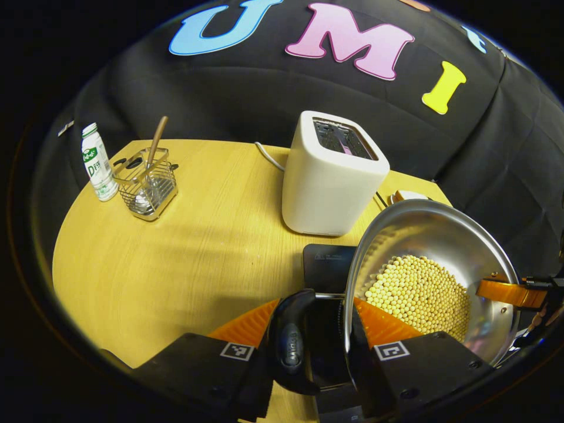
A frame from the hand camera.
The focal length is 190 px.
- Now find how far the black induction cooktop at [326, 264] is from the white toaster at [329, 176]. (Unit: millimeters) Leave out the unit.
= 116
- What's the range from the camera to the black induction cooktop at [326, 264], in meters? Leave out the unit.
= 0.205
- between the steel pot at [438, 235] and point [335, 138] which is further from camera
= point [335, 138]
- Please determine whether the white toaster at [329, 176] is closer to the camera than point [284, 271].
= yes
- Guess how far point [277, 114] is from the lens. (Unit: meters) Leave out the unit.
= 0.505
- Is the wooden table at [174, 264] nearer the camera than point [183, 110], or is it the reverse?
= wooden table at [174, 264]
